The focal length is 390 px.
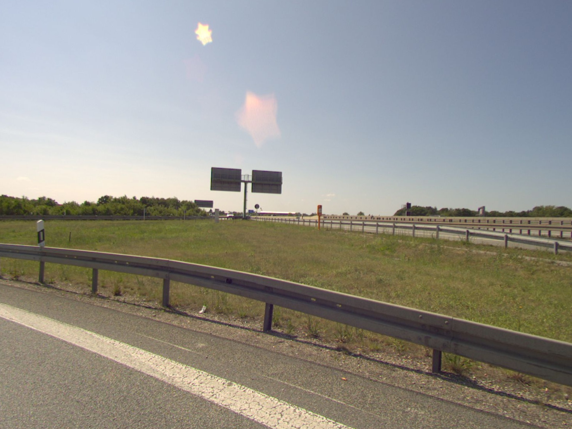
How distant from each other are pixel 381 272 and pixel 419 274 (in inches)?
31.2

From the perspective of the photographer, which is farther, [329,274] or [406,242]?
[406,242]

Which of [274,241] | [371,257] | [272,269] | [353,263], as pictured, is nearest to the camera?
[272,269]

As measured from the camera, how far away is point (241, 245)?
16277mm

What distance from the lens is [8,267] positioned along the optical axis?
10587mm

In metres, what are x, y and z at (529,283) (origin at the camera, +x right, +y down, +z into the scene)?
(4.76, 1.31, 7.88)

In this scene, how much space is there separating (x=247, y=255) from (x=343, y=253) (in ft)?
11.0

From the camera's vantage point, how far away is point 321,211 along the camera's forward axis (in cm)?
3037

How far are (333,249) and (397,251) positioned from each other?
272 cm

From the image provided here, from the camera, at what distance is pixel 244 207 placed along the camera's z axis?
72.8 meters

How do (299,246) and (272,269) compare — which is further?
(299,246)

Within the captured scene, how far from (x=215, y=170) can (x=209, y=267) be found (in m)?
64.1

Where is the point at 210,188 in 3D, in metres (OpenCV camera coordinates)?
(-14.20, -4.81, 71.89)

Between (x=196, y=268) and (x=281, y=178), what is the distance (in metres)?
65.9

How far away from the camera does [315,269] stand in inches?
379

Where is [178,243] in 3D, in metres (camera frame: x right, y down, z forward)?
(-4.93, 1.30, 17.52)

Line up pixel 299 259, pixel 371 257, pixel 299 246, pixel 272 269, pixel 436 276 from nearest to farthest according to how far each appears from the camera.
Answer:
pixel 436 276 < pixel 272 269 < pixel 299 259 < pixel 371 257 < pixel 299 246

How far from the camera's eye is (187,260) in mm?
11390

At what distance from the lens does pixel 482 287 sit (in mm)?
7487

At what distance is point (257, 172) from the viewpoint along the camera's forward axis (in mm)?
74549

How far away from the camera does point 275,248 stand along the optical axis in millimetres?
15824

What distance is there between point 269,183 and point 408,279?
66981mm

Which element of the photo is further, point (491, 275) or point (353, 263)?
point (353, 263)
